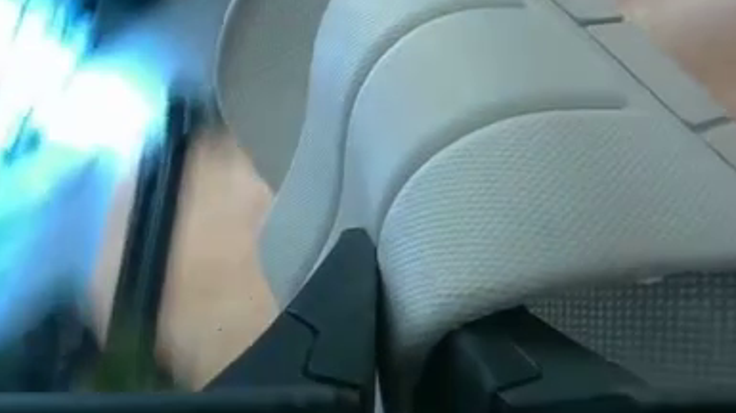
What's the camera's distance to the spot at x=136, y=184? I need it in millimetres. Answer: 864 mm
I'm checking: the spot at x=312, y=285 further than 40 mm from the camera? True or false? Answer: true
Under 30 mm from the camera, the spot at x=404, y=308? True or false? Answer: false
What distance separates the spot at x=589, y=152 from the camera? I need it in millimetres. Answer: 91 mm
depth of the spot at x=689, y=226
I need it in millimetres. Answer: 88 mm
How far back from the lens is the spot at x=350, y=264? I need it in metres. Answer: 0.090 m
